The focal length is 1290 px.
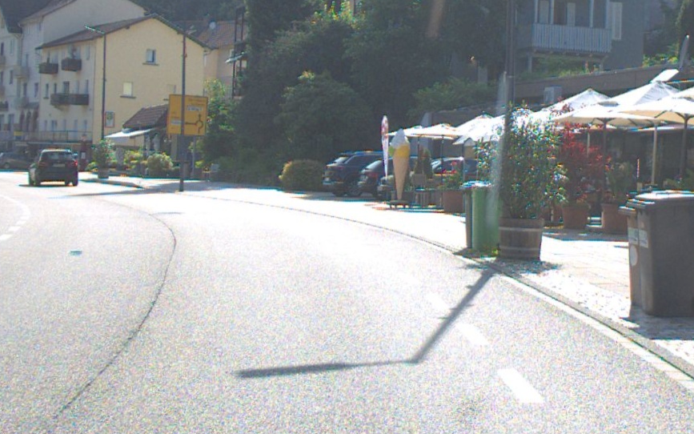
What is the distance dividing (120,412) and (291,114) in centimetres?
4979

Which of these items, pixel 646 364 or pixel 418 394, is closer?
pixel 418 394

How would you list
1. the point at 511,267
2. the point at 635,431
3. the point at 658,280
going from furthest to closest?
the point at 511,267, the point at 658,280, the point at 635,431

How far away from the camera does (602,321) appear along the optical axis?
1095 centimetres

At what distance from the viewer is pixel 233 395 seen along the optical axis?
7804mm

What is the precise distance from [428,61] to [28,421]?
162ft

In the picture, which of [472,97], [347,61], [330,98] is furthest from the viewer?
[347,61]

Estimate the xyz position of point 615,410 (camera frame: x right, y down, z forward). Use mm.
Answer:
(1510, 1036, 7286)

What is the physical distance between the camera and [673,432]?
22.4 ft

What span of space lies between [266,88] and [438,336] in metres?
51.5

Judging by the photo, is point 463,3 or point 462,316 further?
point 463,3

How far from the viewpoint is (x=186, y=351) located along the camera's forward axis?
9352mm

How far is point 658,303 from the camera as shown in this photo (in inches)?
444

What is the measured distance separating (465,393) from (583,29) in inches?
2119

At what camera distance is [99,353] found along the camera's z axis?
9312mm

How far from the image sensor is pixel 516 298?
12539 mm

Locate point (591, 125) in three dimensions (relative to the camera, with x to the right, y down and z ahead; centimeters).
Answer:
(493, -176, 2574)

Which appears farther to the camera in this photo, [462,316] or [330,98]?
[330,98]

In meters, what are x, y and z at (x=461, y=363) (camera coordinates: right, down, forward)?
(0.79, 0.95, 8.87)

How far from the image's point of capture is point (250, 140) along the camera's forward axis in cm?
6211

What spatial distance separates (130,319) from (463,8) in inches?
1830

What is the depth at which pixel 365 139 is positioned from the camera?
5676 cm

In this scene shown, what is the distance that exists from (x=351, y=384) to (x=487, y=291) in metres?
5.15
